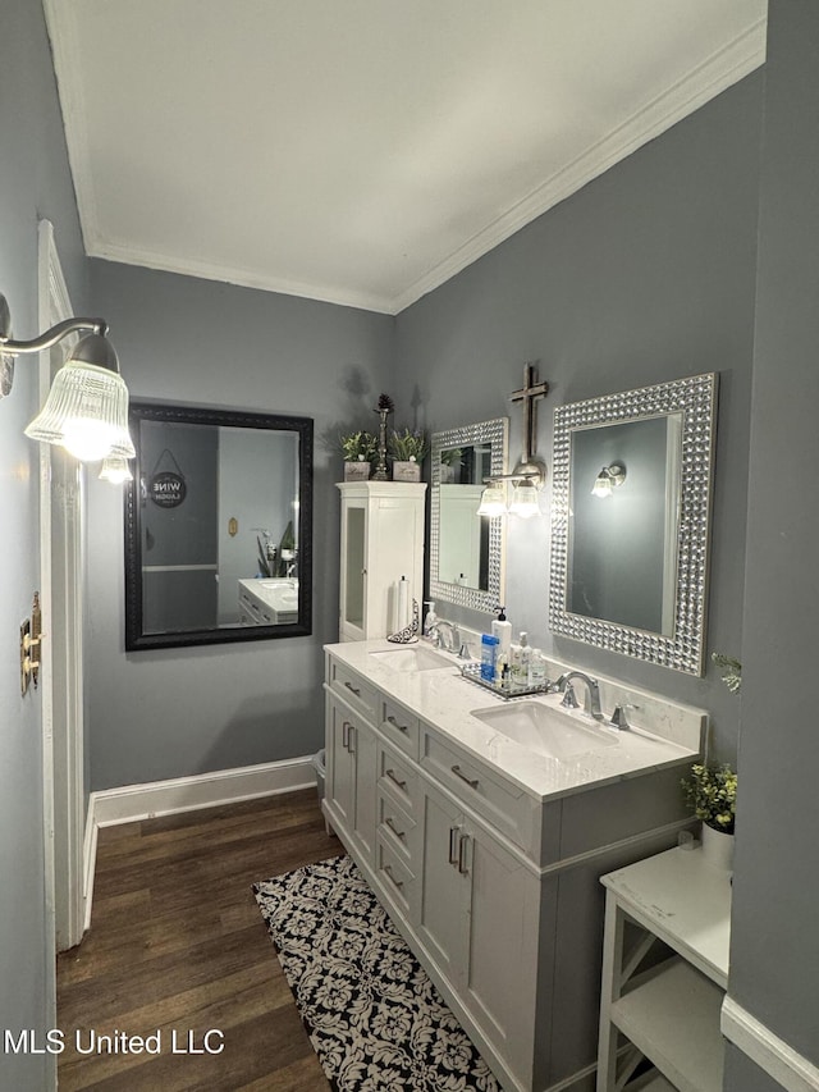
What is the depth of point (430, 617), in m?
2.811
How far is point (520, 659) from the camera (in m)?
2.092
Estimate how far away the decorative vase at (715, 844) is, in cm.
147.8
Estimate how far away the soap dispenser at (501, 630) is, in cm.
218.4
